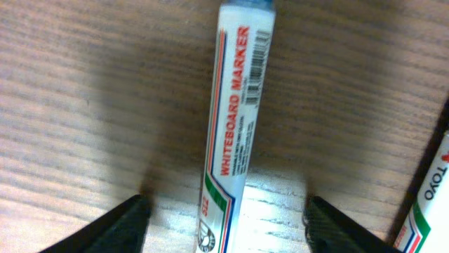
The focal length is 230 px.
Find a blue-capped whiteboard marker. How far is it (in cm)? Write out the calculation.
Position in the image: (235, 126)
Opposite edges: (208, 123), (256, 129)
Apparent span = √((256 - 208)² + (129 - 123)²) = 48 px
True span ≈ 1.5 cm
Distance = focal length · true span / apparent span = 230 · 1.5 / 48 = 7.2 cm
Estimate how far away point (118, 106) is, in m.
0.083
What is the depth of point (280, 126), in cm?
8.5
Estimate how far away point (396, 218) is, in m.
0.097
